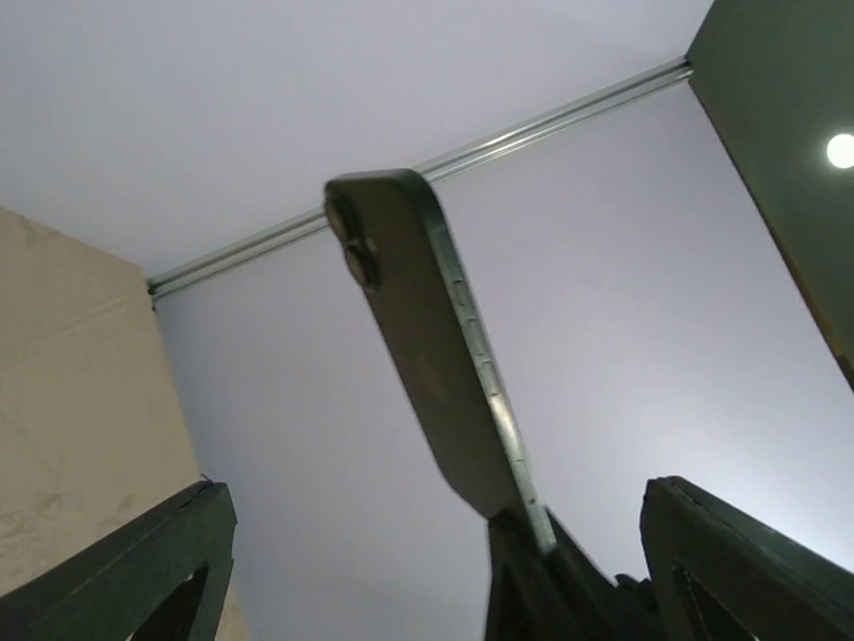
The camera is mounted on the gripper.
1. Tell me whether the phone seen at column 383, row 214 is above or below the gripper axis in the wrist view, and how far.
35mm up
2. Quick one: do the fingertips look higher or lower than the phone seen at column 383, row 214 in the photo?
lower
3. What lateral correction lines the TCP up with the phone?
15mm left
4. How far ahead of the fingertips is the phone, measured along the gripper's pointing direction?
about 75mm
